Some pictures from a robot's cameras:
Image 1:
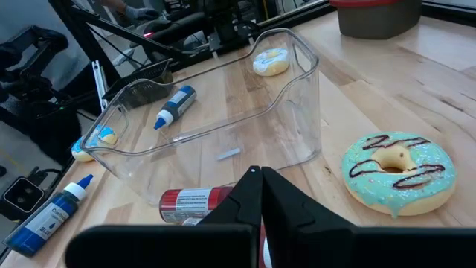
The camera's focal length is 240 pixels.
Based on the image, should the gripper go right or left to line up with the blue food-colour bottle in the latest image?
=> left
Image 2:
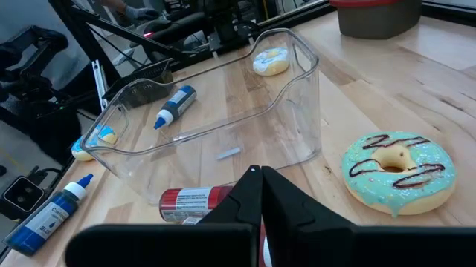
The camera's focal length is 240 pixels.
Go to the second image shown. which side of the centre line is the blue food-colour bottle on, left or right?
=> left
